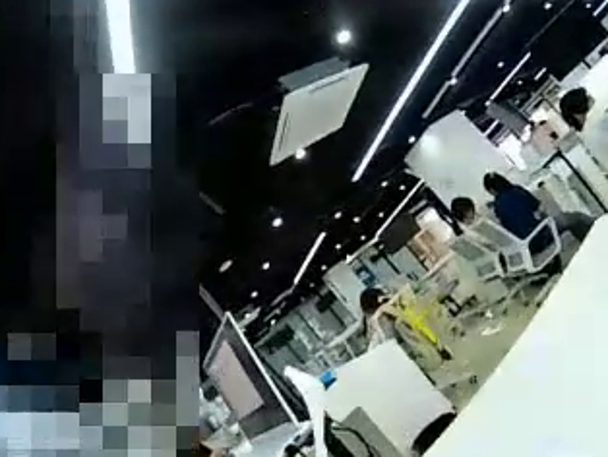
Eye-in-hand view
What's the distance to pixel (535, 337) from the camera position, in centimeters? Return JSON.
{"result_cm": 60.0}

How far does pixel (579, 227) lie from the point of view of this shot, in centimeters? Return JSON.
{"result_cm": 270.5}

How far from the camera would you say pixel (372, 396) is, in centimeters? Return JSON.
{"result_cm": 192.3}

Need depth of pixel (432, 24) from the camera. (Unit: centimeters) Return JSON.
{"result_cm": 383.8}

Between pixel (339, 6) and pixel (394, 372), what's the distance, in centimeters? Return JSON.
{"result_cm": 273.8}

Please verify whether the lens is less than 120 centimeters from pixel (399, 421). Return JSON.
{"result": false}

